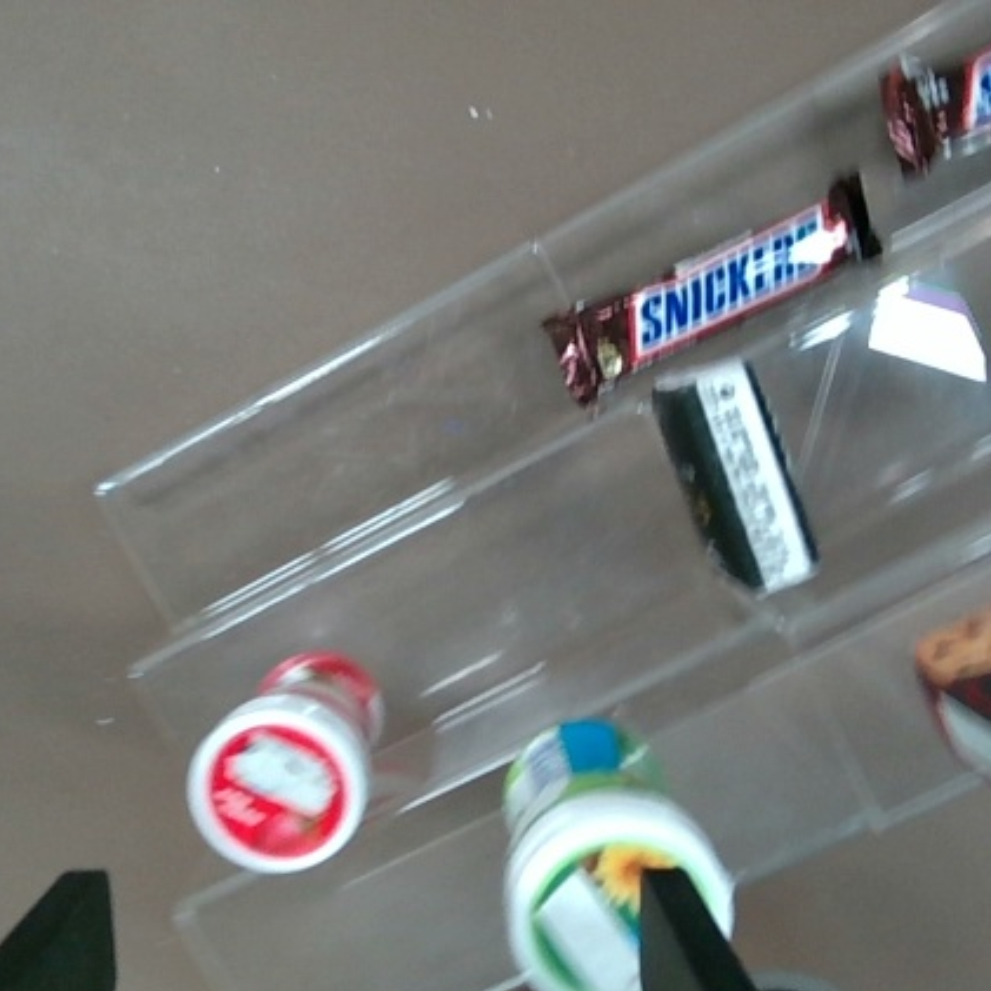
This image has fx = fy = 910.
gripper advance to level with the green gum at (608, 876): 59 mm
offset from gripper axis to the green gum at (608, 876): 50 mm to the right and 29 mm down
